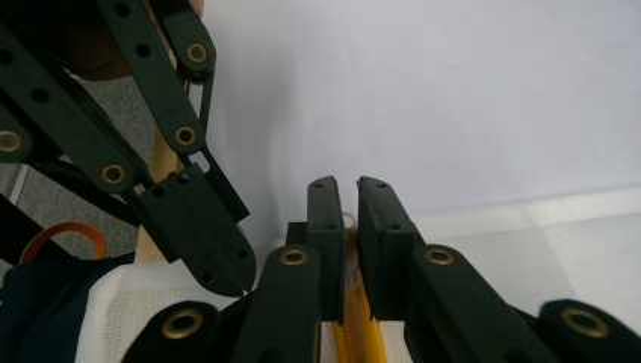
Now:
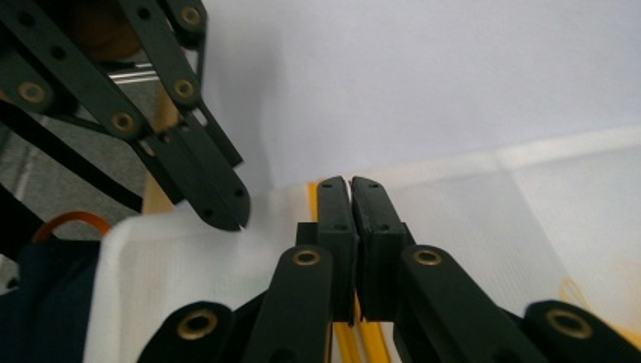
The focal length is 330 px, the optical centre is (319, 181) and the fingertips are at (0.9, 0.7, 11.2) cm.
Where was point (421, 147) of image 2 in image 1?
[443, 194]
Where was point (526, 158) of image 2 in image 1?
[561, 214]
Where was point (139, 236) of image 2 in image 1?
[130, 287]
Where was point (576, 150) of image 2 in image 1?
[616, 207]
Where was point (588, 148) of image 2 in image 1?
[629, 206]
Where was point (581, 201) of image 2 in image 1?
[620, 266]
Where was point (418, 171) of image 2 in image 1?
[441, 225]
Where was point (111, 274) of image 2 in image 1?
[96, 331]
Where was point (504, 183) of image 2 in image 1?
[534, 241]
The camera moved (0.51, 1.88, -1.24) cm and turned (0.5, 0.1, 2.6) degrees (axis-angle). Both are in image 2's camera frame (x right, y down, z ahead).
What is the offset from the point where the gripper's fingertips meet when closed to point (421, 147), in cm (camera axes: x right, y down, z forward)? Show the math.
In image 1: (443, 194)
Lens distortion: small
Corrected for the turn = (443, 194) rotated by (-0.5, -0.1, -2.6) degrees = (443, 191)
Disparity in y = 191 − 147 = 44 px
Pixels from centre = 191 − 181 = 10 px
Depth = (focal length × move down − pixels from centre × move ahead) ÷ disparity = (330 × 1.88 − 10 × (-1.24)) ÷ 44 = (620.4 − (-12.4)) ÷ 44 = 632.8 ÷ 44 = 14.4 cm
Right of the camera = (x − centre x) × depth ÷ focal length = (421 − 319) × 14.4 ÷ 330 = 4.5 cm
Down from the camera = (y − centre y) × depth ÷ focal length = (147 − 181) × 14.4 ÷ 330 = -1.5 cm
From the fingertips = (right, down, depth) − fingertips = (4.5, -1.5, 14.4) − (0.9, 0.7, 11.2) = (3.6, -2.2, 3.2) cm
Between the fingers? no
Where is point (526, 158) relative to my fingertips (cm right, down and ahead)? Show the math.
In image 1: (561, 214)
Lens distortion: small
Corrected for the turn = (561, 214) rotated by (-0.5, -0.1, -2.6) degrees = (562, 206)
Disparity in y = 206 − 158 = 48 px
Pixels from centre = 206 − 181 = 25 px
Depth = (focal length × move down − pixels from centre × move ahead) ÷ disparity = (330 × 1.88 − 25 × (-1.24)) ÷ 48 = (620.4 − (-31)) ÷ 48 = 651.4 ÷ 48 = 13.6 cm
Right of the camera = (x − centre x) × depth ÷ focal length = (526 − 319) × 13.6 ÷ 330 = 8.5 cm
Down from the camera = (y − centre y) × depth ÷ focal length = (158 − 181) × 13.6 ÷ 330 = -0.9 cm
From the fingertips = (right, down, depth) − fingertips = (8.5, -0.9, 13.6) − (0.9, 0.7, 11.2) = (7.6, -1.6, 2.4) cm
Between the fingers? no
